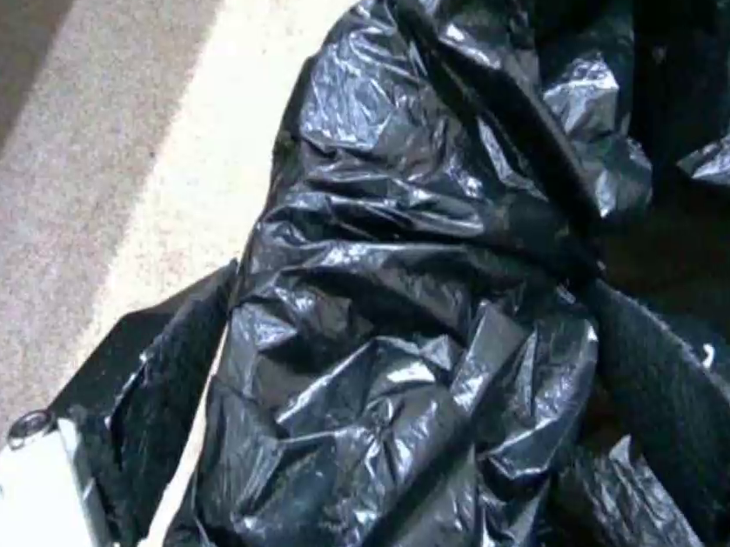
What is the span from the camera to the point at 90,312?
0.354 metres

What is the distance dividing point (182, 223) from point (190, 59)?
12.4 centimetres

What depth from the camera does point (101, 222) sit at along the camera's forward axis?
1.216ft

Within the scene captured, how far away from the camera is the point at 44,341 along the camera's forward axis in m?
0.351

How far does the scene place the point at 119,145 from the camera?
38.6 cm

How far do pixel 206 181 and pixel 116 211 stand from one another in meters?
0.080

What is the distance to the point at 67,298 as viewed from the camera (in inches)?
14.08

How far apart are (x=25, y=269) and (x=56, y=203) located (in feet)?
0.158

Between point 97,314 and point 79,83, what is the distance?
6.75 inches

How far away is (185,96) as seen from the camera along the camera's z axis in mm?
394

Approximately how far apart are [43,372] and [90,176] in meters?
0.130

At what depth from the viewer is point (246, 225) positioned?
1.199ft

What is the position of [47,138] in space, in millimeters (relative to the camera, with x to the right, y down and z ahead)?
(-287, -91, 391)

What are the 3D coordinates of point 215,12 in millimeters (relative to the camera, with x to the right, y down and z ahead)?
(-143, -188, 413)

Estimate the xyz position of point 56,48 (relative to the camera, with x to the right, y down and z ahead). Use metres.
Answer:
(-0.292, -0.160, 0.411)

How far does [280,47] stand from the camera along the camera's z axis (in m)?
0.401

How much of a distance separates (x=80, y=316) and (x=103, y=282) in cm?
2.7

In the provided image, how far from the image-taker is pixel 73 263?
0.364 meters
